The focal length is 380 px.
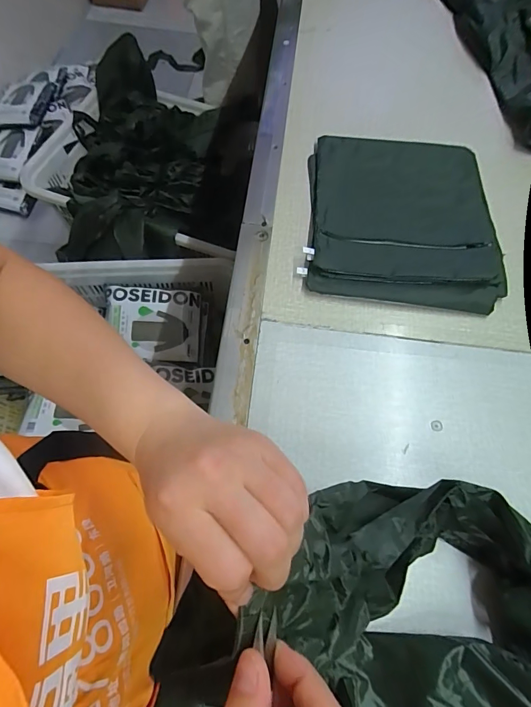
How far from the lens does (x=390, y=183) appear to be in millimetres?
641

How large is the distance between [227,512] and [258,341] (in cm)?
36.3

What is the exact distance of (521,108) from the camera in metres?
0.693

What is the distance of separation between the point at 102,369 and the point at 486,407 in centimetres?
46.3

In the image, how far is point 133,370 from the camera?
0.256 meters

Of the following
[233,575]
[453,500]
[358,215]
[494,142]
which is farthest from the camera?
[494,142]

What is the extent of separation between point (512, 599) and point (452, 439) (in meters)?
0.168

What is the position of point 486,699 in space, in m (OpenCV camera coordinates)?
(0.199, 0.311, 0.342)

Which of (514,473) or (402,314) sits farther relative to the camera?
(402,314)

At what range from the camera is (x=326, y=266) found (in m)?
0.550

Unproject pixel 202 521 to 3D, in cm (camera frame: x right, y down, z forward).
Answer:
(-2.7, 7.2, 16.2)

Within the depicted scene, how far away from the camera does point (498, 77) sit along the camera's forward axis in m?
0.762

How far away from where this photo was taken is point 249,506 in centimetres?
16.6

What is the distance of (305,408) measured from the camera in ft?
1.578

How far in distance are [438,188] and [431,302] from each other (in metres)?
0.232

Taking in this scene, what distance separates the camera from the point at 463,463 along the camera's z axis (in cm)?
46.1

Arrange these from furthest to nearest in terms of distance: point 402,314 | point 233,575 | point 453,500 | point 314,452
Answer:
point 402,314
point 314,452
point 453,500
point 233,575

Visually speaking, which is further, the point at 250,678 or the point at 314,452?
the point at 314,452

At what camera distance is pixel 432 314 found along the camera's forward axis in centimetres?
54.3

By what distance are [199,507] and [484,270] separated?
55.3 cm

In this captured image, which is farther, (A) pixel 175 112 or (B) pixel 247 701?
(A) pixel 175 112

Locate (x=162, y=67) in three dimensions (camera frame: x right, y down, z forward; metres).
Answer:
(-0.546, -1.512, 2.010)

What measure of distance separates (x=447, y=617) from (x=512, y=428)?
23.6cm
